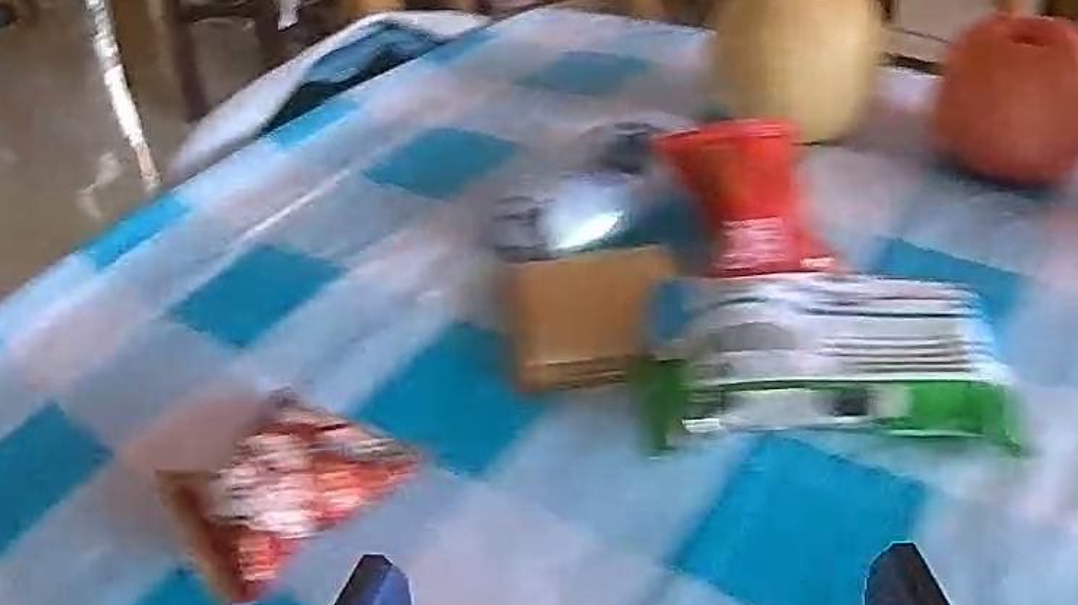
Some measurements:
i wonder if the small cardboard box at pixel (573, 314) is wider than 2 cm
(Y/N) Y.
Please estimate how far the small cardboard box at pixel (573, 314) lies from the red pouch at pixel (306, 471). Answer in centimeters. ~10.0 cm.
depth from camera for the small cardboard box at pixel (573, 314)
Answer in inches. ~11.0 in.
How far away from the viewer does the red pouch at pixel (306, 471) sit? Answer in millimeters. ~217 mm.
